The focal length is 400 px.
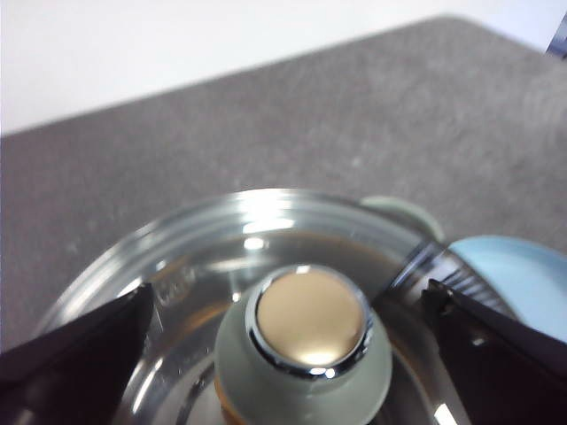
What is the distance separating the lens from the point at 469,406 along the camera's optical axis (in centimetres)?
10.8

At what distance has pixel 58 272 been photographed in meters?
0.376

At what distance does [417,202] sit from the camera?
0.466 meters

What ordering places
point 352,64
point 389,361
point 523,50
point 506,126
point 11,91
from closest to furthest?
1. point 389,361
2. point 11,91
3. point 506,126
4. point 352,64
5. point 523,50

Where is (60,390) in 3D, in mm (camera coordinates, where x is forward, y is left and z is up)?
(86, 49, -38)

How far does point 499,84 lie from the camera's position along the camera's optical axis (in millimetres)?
670

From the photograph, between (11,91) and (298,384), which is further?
(11,91)

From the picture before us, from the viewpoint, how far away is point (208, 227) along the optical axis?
0.812 feet

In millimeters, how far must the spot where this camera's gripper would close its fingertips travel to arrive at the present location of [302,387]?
33

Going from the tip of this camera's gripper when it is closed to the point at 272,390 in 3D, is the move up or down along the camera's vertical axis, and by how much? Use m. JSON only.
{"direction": "down", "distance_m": 0.038}

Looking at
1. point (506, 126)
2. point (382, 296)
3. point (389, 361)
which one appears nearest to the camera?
point (389, 361)

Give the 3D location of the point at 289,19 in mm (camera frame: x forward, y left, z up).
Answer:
(657, 2, 316)

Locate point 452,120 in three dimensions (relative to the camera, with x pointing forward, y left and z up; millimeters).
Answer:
(587, -235, 134)

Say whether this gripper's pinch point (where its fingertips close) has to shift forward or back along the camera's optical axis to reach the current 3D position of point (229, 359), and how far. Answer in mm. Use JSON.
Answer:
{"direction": "forward", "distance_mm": 24}

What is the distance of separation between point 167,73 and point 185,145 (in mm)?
149

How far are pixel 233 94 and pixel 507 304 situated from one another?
1.613 feet

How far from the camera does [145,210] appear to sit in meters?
0.431

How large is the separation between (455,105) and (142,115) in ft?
1.507

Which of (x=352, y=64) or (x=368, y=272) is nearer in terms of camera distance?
(x=368, y=272)

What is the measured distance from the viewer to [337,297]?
0.497ft

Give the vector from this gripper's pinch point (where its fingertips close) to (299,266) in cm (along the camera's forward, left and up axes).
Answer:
(3.0, -0.4, 0.5)

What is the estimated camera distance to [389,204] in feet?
0.964

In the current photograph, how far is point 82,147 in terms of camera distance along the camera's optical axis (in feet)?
1.638

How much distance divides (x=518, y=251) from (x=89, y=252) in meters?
0.424

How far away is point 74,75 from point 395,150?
1.395 feet

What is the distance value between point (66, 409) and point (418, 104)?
2.018ft

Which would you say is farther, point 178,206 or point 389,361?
point 178,206
